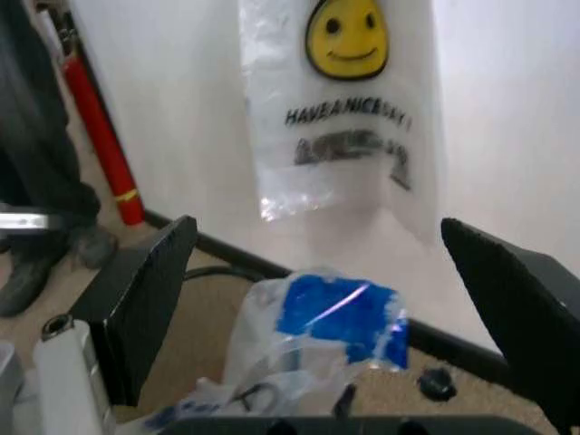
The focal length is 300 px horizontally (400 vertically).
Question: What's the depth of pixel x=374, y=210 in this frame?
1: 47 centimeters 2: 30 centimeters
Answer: 1

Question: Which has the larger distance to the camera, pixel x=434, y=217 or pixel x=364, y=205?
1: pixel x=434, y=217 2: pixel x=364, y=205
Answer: 2

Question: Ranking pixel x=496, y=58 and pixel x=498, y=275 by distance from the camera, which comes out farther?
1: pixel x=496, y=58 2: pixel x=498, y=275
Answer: 1

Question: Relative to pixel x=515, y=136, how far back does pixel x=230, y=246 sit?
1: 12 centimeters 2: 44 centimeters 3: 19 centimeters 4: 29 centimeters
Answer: 2

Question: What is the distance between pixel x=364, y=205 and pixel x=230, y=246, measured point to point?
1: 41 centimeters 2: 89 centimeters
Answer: 1

